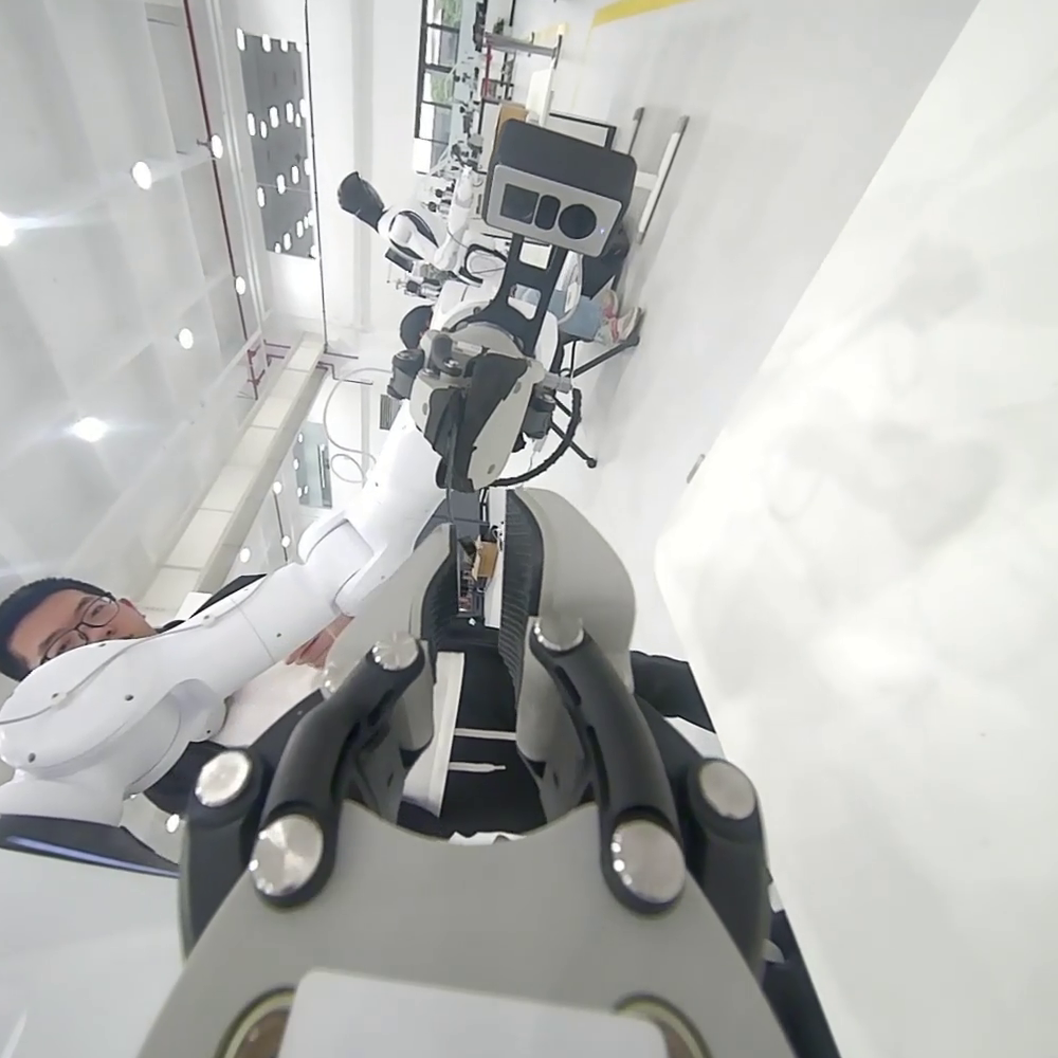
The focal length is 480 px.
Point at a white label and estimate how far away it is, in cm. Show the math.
Pixel: (368, 1045)
Endpoints: (284, 1043), (663, 1043)
Size in the image = 663 - 284 = 379 px
Real size: about 3.6 cm
Depth = focal length * real size / size in the image = 480 * 3.6 / 379 = 4.6 cm
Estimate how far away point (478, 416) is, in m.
0.20
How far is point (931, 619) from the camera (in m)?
0.26
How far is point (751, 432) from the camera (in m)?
0.42
